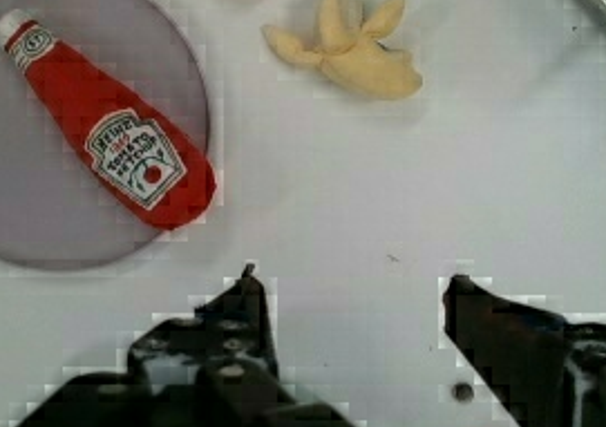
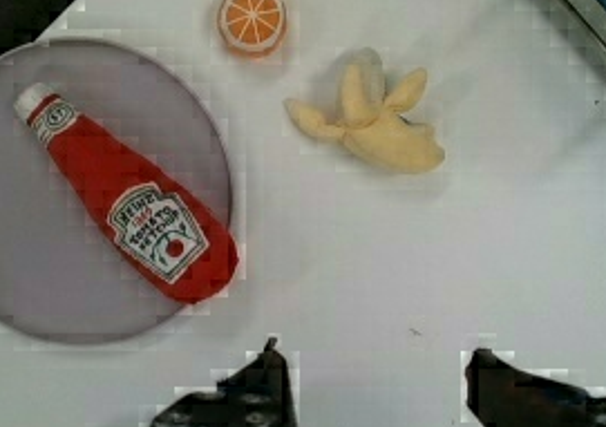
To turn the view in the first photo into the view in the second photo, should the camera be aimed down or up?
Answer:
up
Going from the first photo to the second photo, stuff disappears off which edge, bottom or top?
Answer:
bottom
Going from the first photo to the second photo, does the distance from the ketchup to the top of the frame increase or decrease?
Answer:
increase
